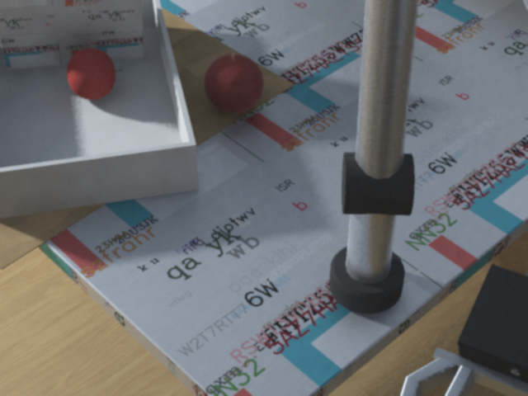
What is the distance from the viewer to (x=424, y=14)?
153.2 centimetres

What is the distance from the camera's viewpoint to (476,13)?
5.034 feet

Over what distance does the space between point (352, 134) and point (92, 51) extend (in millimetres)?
374

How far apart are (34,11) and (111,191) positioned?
0.283m

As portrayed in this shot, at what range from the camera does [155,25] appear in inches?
58.15

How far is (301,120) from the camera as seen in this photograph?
1339 millimetres

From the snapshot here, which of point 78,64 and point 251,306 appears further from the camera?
point 78,64

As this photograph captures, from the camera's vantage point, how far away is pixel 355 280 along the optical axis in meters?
1.080

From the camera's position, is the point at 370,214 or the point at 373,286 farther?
the point at 373,286

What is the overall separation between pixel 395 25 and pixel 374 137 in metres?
0.118

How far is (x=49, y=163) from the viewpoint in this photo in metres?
1.159

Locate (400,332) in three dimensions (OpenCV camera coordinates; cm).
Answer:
(15.5, 15.3, 109.8)

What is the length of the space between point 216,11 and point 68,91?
0.295 meters

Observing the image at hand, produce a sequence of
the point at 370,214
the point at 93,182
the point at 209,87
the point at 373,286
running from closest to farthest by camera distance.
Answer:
1. the point at 370,214
2. the point at 373,286
3. the point at 93,182
4. the point at 209,87

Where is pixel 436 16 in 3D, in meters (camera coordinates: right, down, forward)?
(0.272, -0.288, 1.529)

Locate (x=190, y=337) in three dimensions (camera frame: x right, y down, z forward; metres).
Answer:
(-0.080, 0.154, 1.066)

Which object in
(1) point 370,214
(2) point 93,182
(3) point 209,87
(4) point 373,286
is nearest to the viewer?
(1) point 370,214

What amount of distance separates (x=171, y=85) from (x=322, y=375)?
506 millimetres

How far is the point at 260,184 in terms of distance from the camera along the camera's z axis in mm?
1246

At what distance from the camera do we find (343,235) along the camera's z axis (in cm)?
117.9

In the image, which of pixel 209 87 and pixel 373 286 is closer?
pixel 373 286

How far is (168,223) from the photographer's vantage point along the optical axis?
3.916ft

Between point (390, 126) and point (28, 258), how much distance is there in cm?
126.3
